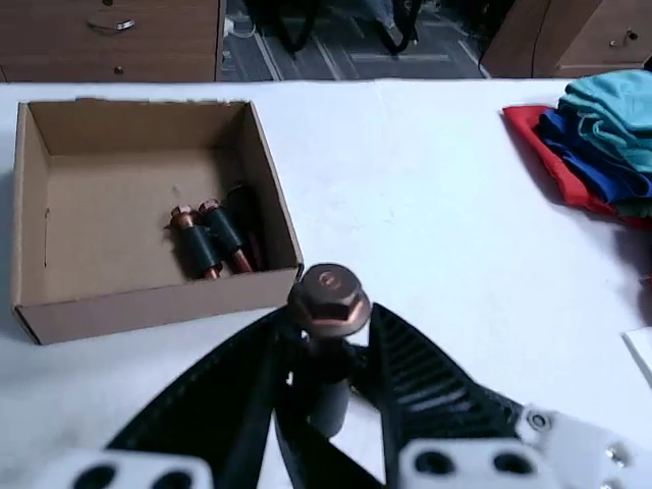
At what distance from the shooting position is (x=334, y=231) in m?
0.366

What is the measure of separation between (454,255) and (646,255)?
204mm

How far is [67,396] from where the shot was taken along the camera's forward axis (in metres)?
0.254

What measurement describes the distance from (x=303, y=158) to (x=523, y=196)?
216mm

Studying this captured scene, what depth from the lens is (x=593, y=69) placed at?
1884mm

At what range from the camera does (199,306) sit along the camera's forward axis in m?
0.281

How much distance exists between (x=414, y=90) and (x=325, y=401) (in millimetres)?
441

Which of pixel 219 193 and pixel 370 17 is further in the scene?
pixel 370 17

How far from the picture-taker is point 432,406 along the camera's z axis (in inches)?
3.59

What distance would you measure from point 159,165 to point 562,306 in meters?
0.342

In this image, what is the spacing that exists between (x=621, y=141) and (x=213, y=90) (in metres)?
0.379

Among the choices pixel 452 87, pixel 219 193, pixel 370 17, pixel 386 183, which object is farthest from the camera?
pixel 370 17

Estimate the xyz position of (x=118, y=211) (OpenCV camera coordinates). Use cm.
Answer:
(-14.7, -2.3, 32.7)

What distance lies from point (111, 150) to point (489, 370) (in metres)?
0.323

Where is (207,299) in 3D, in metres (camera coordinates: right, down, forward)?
(-0.071, 0.033, 0.277)

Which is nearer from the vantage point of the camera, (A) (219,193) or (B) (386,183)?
(A) (219,193)

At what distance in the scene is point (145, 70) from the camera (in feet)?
3.935

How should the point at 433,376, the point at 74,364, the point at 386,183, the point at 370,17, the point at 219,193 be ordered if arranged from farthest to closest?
1. the point at 370,17
2. the point at 386,183
3. the point at 219,193
4. the point at 74,364
5. the point at 433,376

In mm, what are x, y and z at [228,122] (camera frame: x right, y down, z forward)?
(-76, -95, 362)

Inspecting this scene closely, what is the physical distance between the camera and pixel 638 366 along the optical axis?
0.359 metres

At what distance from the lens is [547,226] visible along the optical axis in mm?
428

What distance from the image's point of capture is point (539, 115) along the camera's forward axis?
1.680 feet

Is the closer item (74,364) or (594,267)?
(74,364)
